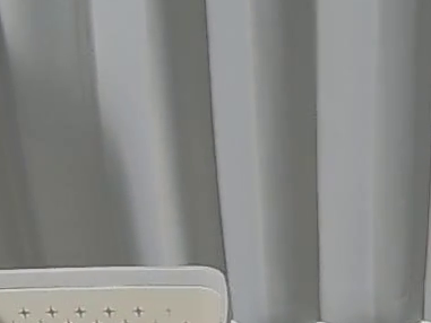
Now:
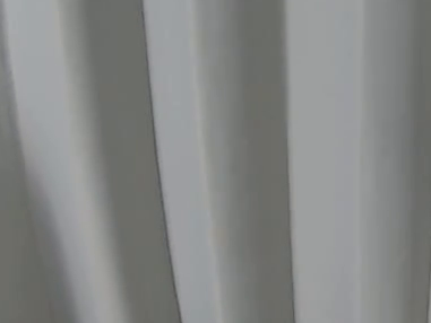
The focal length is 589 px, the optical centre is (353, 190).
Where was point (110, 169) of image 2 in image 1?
[177, 125]
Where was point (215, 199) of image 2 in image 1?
[261, 147]
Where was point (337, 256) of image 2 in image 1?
[354, 196]
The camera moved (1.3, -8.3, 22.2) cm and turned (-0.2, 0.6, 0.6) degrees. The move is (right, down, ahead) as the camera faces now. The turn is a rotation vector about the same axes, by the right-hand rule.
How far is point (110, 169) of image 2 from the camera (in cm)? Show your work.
Match in image 1: (177, 125)
Lens distortion: too large to triangulate
Depth ≈ 74.6 cm
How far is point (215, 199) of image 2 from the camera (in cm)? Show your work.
Match in image 1: (261, 147)
Lens distortion: small
With the camera's turn undone = (261, 147) rotated by (0.2, -0.6, -0.6) degrees = (254, 146)
Shift in y = 146 − 199 = -53 px
Pixels from centre = 146 − 190 = -44 px
Depth = (focal length × move down − pixels from centre × move ahead) / shift = (589 × (-8.3) − (-44) × 22.2) / (-53) = (-4888.7 − (-976.8)) / (-53) = -3911.9 / (-53) = 73.8 cm
